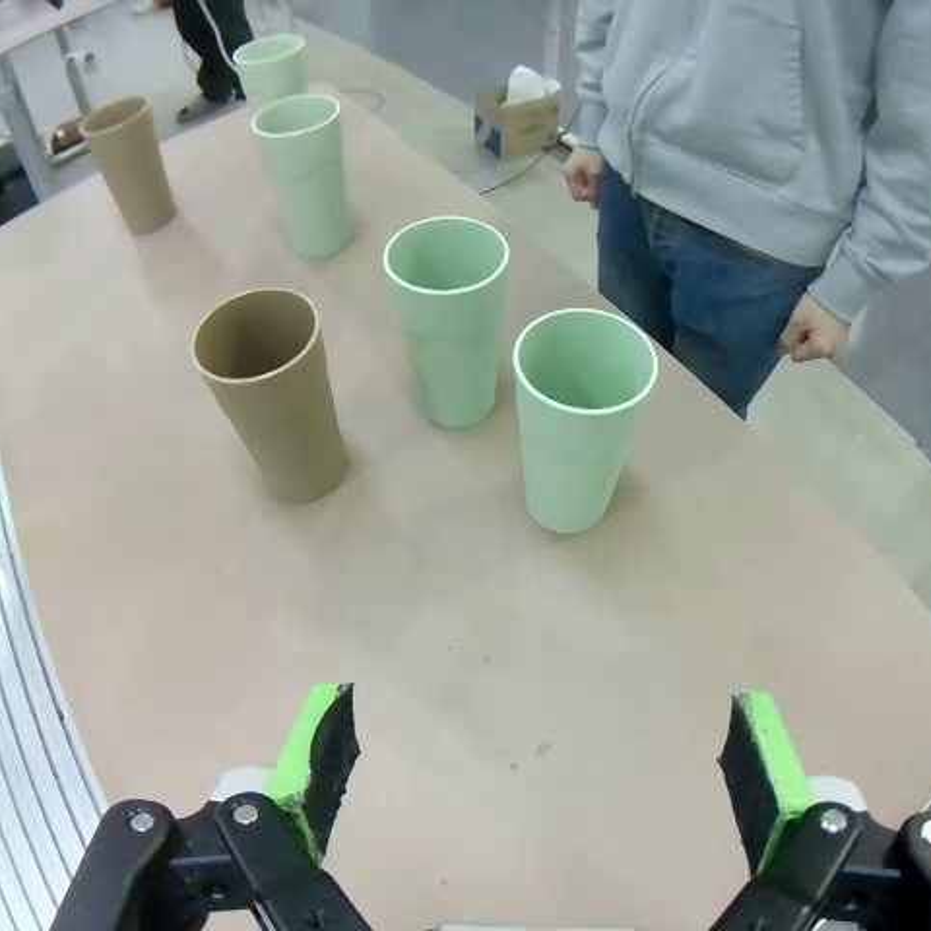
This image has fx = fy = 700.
- true width of the mint cup near column 586, row 367: 7.4 centimetres.
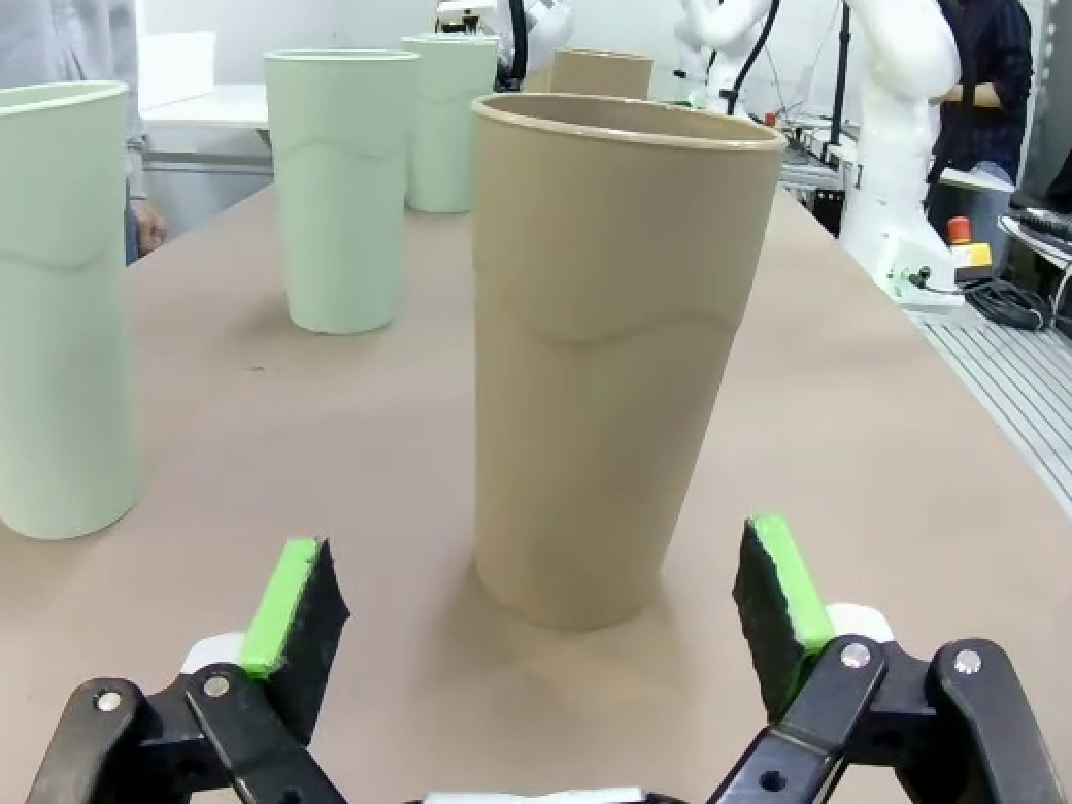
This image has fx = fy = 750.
- true width of the tan-brown cup near column 621, row 211: 7.1 centimetres.
